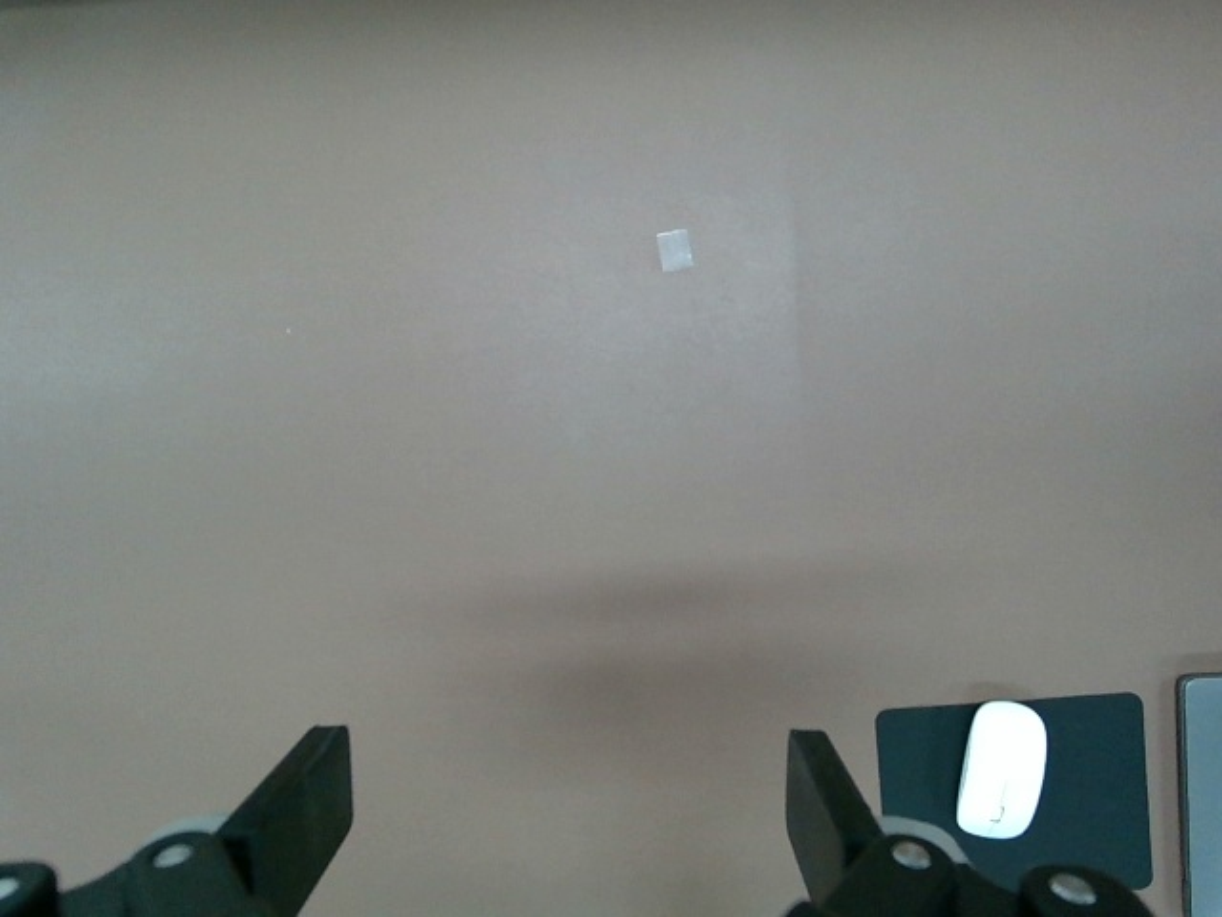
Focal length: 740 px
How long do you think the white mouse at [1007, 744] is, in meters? 0.107
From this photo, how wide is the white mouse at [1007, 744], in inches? 2.3
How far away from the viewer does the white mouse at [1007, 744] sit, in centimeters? 56.5
